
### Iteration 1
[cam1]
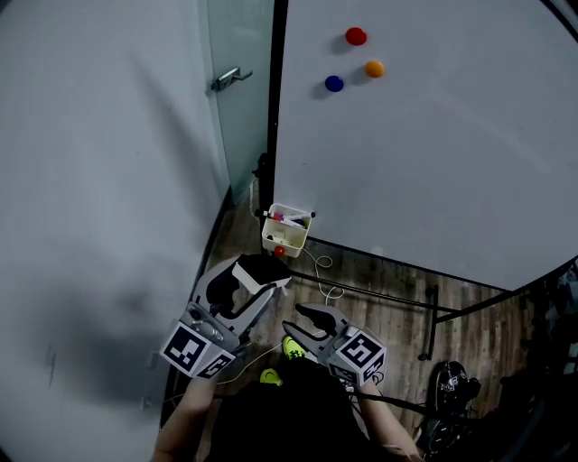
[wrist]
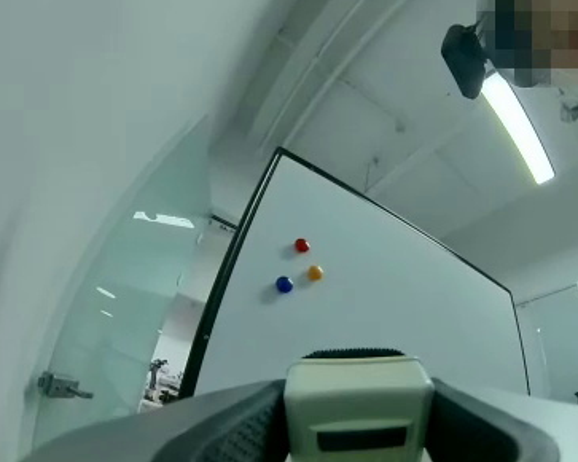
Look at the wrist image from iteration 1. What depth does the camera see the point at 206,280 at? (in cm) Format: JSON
{"answer_cm": 302}
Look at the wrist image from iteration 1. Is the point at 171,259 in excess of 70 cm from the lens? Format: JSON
{"answer": true}

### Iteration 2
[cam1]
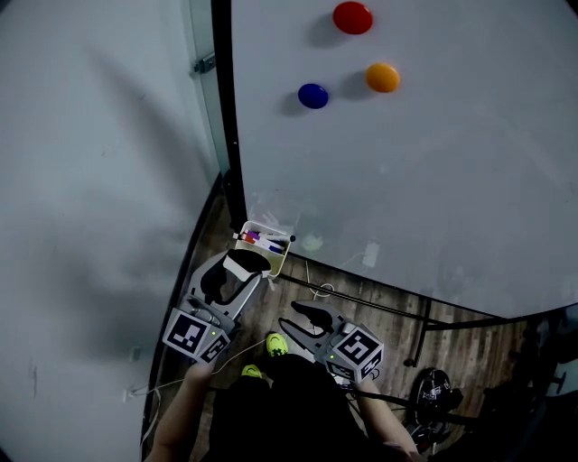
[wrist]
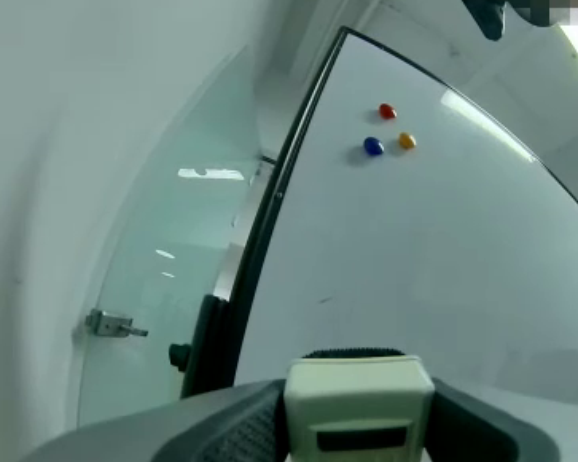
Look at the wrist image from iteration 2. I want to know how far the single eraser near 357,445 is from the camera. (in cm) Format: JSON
{"answer_cm": 6}
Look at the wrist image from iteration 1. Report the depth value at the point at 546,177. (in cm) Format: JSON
{"answer_cm": 129}
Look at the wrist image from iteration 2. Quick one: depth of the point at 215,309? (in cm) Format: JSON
{"answer_cm": 20}
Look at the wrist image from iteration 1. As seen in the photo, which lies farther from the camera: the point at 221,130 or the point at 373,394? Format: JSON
{"answer": "point at 221,130"}
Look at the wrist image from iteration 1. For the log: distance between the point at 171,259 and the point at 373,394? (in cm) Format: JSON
{"answer_cm": 159}
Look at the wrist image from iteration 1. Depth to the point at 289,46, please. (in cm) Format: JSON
{"answer_cm": 181}
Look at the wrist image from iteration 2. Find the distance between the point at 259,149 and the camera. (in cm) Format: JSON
{"answer_cm": 182}
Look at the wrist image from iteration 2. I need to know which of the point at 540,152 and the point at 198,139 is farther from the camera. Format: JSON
{"answer": "point at 540,152"}
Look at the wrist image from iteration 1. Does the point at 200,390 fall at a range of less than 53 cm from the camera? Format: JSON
{"answer": true}
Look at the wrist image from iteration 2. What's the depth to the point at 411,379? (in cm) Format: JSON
{"answer_cm": 6}
